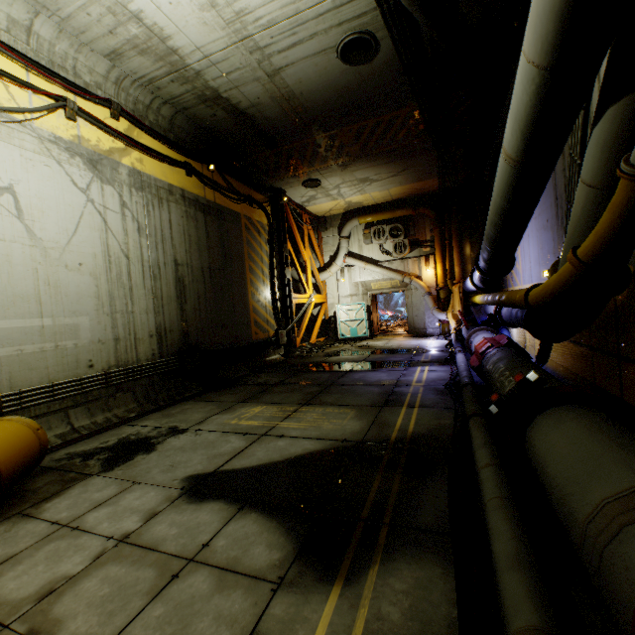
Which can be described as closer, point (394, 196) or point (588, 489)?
point (588, 489)

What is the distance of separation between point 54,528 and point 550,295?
494 centimetres

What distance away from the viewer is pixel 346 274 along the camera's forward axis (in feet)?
57.8

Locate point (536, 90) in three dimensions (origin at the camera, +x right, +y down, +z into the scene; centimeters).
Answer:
(155, -161, 225)

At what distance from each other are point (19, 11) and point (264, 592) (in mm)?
8762

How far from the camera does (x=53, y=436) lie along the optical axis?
524 cm

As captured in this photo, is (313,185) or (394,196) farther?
(394,196)

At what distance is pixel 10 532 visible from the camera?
9.53ft

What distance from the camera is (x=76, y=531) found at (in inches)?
111

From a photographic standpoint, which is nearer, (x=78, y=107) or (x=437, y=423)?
(x=437, y=423)

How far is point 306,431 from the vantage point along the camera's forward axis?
4.73 metres

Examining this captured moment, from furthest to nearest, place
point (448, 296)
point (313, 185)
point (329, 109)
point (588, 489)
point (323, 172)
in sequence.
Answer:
point (448, 296) → point (313, 185) → point (323, 172) → point (329, 109) → point (588, 489)

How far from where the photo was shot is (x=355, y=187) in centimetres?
1426

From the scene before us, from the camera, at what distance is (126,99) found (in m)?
7.13

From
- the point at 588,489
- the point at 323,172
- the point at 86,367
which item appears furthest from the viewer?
the point at 323,172

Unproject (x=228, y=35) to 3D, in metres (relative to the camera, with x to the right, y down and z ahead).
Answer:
(-1.70, -5.39, 6.06)

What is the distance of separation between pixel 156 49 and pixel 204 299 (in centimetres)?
551

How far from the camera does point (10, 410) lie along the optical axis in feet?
15.9

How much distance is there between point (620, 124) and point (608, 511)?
2.40 m

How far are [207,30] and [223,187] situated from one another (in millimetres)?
4523

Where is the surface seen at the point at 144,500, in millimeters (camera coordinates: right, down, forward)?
(-1764, 1865, 3234)

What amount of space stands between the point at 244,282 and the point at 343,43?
6.94m

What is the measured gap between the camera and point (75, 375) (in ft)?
18.9
